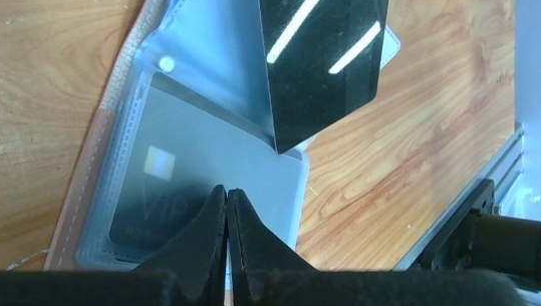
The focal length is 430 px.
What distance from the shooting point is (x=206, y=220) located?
0.111 metres

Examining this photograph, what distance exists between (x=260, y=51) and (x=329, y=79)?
3.0cm

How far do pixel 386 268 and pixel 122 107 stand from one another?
0.235 meters

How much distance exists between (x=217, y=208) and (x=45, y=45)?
0.065m

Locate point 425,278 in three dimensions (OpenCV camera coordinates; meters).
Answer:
(0.012, 0.010, 0.035)

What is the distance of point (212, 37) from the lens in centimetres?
14.6

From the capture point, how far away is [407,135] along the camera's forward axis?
318 millimetres

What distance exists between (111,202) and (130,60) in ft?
0.146

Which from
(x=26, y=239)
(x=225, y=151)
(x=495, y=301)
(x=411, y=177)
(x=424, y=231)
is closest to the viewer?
(x=495, y=301)

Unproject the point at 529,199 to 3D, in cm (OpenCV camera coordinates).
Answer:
(39.0, 6.9, 69.2)

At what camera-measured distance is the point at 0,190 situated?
107 millimetres

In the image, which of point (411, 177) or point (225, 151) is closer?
point (225, 151)

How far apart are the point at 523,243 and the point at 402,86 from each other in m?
0.189

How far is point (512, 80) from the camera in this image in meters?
0.588

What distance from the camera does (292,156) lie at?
0.612 ft

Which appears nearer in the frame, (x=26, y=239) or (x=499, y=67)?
(x=26, y=239)

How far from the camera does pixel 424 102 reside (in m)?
0.341

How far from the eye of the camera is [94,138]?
126 millimetres

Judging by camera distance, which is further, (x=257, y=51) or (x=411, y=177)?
(x=411, y=177)

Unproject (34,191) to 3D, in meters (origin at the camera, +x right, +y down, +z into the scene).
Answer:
(-0.065, 0.010, 0.114)

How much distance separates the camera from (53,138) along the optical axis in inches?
4.60

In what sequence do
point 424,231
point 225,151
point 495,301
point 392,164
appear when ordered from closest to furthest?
point 495,301, point 225,151, point 392,164, point 424,231

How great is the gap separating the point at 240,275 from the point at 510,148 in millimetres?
612
